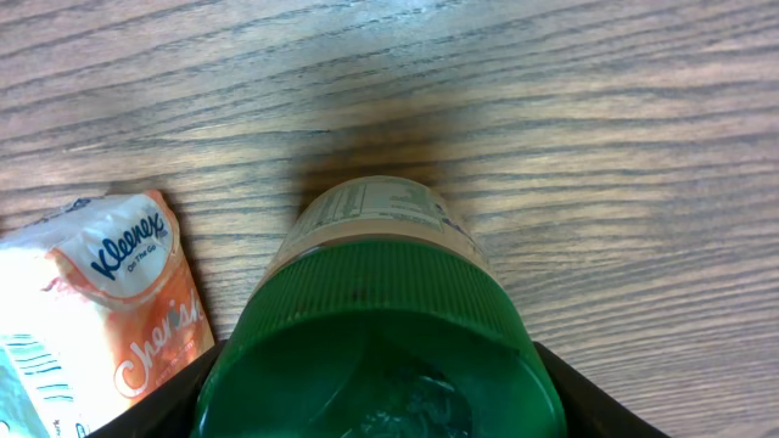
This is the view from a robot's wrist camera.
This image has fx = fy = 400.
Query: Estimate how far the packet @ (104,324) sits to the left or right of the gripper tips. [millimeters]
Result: Left by 74 mm
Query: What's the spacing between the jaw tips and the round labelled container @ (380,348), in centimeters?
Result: 3.9 cm
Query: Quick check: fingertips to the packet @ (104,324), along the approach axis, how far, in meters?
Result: 0.009 m
